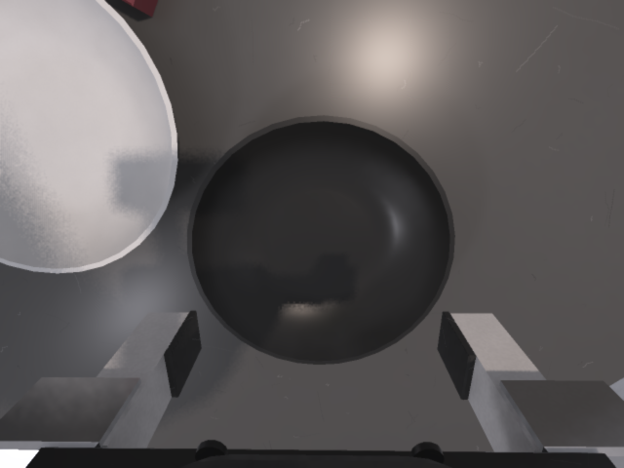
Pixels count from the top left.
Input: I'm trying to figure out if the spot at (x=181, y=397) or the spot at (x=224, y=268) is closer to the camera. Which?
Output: The spot at (x=224, y=268).
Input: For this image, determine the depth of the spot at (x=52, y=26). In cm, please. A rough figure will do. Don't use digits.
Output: Twenty centimetres.
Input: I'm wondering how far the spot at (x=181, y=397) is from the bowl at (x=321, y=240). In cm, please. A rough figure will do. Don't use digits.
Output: Eighteen centimetres.
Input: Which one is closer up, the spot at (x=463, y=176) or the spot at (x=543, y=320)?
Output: The spot at (x=463, y=176).
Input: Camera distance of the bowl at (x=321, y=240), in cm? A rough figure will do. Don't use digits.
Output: Twenty-five centimetres.
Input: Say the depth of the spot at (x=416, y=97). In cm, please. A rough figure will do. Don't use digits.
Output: Twenty-two centimetres.
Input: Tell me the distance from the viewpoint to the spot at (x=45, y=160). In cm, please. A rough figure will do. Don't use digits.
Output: Twenty-three centimetres.
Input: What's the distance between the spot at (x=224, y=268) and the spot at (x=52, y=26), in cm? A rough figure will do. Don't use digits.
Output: Seventeen centimetres.
